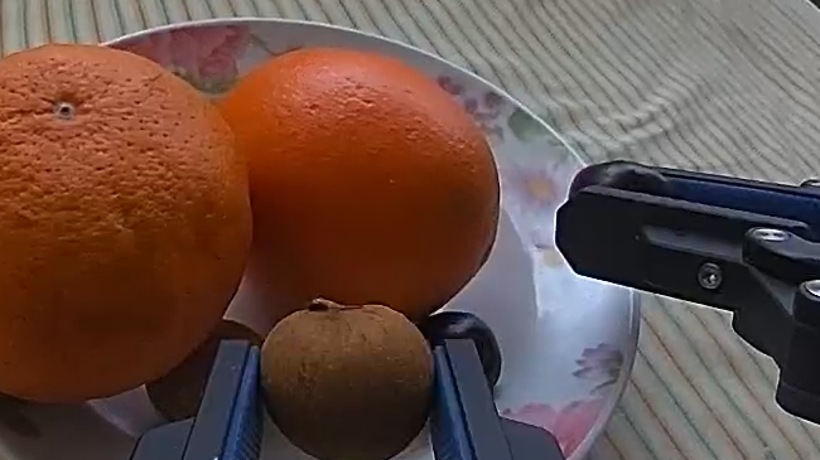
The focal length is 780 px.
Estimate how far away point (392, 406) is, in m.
0.107
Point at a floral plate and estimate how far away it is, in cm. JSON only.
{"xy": [562, 329], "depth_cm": 18.4}
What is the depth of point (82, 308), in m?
0.119
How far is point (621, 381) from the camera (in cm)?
16.1
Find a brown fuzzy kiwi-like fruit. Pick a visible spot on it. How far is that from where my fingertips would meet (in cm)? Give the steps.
Where the fingertips would meet: at (346, 364), depth ≈ 13.1 cm
Brown fuzzy kiwi-like fruit: at (345, 369), depth ≈ 10.8 cm
Forward = object depth - fingertip depth = 10.8 - 13.1 = -2.3 cm
Right of the fingertips ≈ 0.0 cm
Down from the fingertips ≈ -0.5 cm
Distance = sqrt(forward^2 + right^2 + down^2) = sqrt((-2.3)^2 + 0.0^2 + (-0.5)^2) = 2.4 cm
